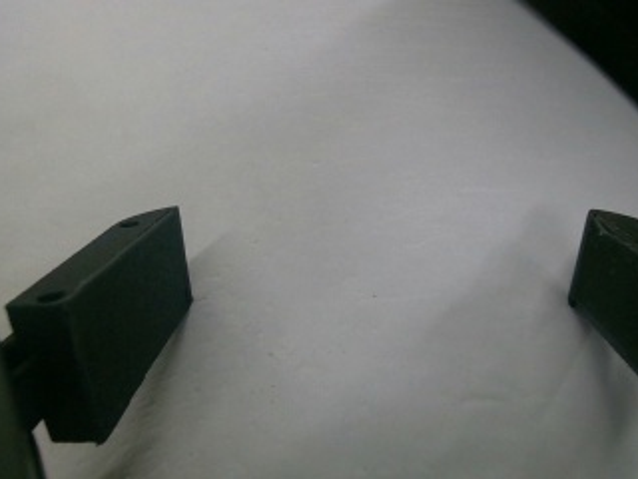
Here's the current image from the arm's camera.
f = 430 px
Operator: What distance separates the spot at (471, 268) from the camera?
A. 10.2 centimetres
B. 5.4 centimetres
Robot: A
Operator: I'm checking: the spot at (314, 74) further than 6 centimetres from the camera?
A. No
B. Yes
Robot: B
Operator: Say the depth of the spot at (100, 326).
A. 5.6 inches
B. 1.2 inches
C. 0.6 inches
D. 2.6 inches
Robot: D
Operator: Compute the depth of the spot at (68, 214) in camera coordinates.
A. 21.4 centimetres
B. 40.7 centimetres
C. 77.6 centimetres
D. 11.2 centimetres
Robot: D
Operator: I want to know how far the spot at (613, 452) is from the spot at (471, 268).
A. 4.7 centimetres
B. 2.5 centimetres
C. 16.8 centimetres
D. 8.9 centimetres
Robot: A
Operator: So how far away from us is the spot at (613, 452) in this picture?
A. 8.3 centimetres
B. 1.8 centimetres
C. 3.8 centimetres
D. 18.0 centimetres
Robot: A
